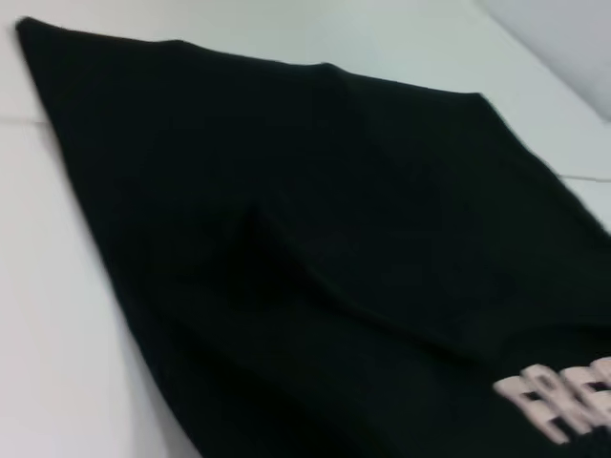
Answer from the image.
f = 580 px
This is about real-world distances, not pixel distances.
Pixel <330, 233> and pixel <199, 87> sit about 149 mm from each other.
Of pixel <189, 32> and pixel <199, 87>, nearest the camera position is pixel <199, 87>.
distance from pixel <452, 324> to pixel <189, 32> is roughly 325 mm
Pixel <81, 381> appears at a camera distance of 233 mm.
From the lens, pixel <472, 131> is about 603 mm away.
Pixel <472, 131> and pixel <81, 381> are 483 mm apart.
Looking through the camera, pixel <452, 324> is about 350 mm away.
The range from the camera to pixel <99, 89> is 365 mm.
